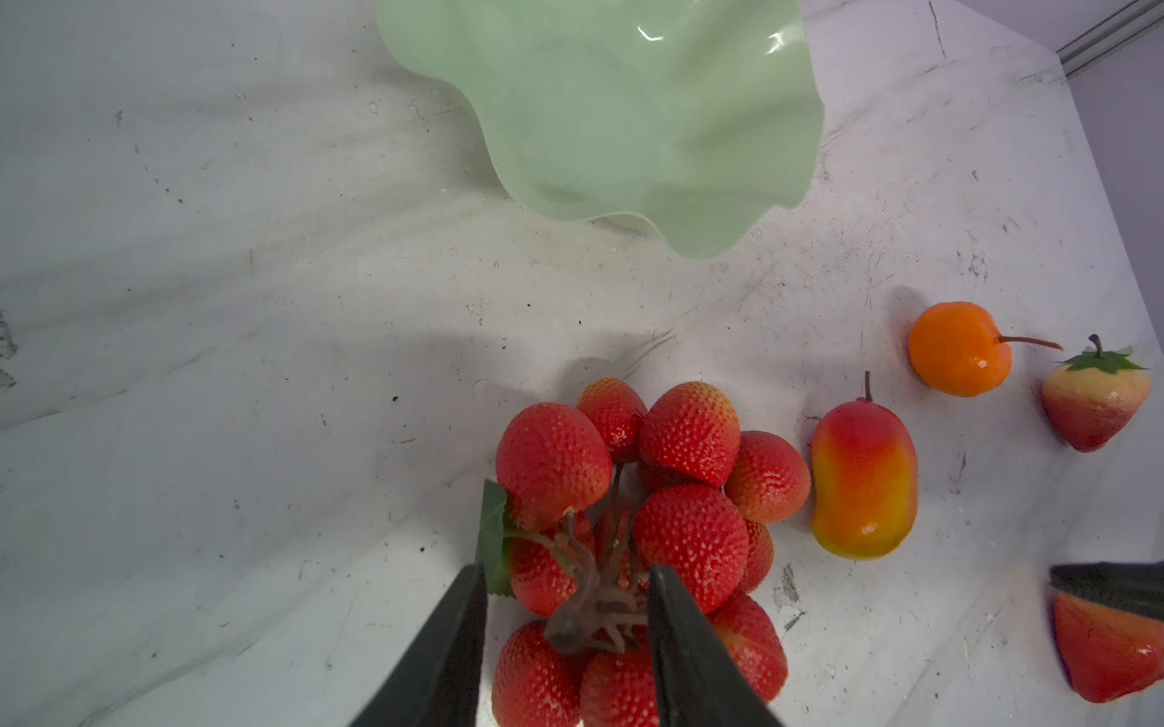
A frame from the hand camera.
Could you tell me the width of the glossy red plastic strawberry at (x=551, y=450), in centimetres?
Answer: 3 cm
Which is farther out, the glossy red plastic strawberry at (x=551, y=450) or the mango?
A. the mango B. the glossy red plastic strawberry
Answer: A
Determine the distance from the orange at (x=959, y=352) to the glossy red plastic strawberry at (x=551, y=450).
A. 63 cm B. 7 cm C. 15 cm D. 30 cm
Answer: D
